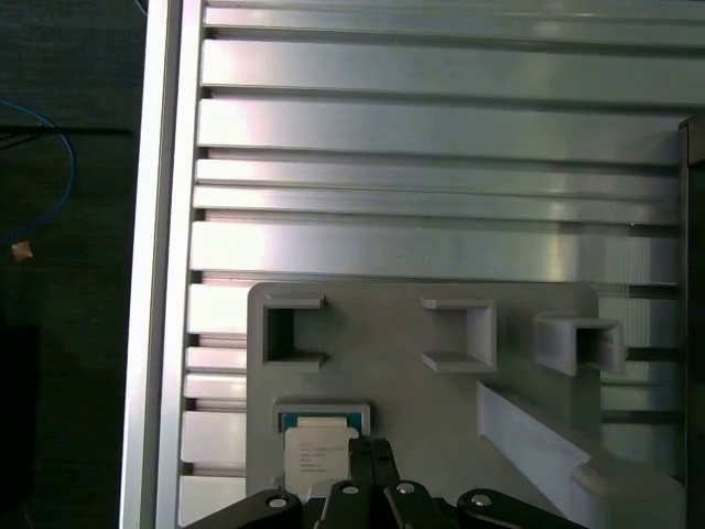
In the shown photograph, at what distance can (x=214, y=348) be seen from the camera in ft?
0.899

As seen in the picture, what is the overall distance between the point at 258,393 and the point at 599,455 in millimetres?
185

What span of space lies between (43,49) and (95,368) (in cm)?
86.9

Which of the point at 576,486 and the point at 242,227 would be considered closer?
the point at 576,486

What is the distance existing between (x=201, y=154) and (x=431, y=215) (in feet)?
0.503

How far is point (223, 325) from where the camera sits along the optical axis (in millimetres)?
273

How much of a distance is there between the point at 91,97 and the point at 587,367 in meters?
1.334

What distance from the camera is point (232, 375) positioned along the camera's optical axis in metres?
0.273

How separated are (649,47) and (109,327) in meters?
1.220

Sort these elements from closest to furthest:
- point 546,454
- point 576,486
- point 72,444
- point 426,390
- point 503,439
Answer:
point 576,486
point 546,454
point 503,439
point 426,390
point 72,444

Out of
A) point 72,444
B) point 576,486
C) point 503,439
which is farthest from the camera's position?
point 72,444

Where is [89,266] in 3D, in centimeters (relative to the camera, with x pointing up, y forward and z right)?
(1.0, 113.8, -69.3)

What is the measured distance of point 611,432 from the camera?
0.894ft

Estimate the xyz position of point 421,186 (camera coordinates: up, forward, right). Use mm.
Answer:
(53, 278, 44)

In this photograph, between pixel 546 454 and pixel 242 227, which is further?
pixel 242 227

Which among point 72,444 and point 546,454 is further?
point 72,444

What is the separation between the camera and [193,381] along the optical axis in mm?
272

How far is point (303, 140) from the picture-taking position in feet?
0.915

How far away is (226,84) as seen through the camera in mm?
280

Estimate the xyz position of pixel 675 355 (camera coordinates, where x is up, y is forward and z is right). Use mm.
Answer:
(-55, 275, 206)

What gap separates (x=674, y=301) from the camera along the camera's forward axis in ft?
0.904

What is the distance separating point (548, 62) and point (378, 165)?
0.131m

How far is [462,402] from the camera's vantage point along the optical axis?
266mm
